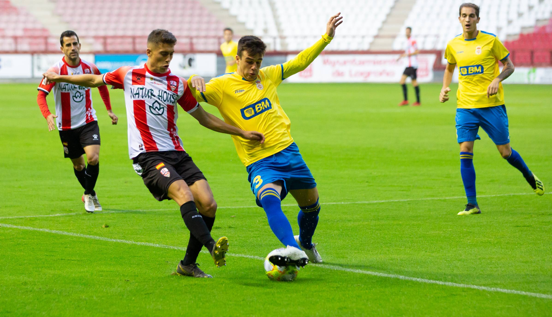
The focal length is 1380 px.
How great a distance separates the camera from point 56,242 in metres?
12.0

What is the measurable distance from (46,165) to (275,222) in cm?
1304

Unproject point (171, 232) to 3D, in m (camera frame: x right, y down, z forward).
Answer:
(-0.99, 0.70, 13.02)

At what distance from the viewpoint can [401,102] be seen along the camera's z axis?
4400 cm

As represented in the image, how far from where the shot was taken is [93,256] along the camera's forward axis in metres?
11.0

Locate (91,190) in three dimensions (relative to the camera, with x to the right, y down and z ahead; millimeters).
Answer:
(-2096, 366, 15742)

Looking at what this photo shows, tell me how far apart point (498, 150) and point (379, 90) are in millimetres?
41390

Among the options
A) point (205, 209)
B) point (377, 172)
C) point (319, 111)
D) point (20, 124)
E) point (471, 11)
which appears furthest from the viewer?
point (319, 111)

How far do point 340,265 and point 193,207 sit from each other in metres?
1.53

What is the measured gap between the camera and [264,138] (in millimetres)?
10289

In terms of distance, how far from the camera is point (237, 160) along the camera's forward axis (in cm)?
2386

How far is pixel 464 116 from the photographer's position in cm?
1550

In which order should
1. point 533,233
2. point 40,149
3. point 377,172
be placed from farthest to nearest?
1. point 40,149
2. point 377,172
3. point 533,233

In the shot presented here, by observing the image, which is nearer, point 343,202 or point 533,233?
point 533,233

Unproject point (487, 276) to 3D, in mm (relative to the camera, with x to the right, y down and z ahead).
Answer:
(1468, 820, 9586)

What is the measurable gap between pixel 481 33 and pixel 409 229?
338 centimetres

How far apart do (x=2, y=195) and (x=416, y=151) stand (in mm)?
9768

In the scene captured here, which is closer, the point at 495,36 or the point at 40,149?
the point at 495,36

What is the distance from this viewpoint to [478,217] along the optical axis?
1434cm

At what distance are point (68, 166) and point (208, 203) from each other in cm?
1287

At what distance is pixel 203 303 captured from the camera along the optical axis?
8445 mm

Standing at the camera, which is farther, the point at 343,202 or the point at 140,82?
the point at 343,202

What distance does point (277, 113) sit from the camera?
420 inches
